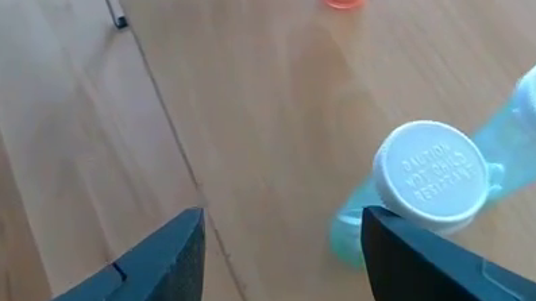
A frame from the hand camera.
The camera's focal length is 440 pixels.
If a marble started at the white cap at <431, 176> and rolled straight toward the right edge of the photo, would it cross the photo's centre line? no
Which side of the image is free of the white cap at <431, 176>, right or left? left
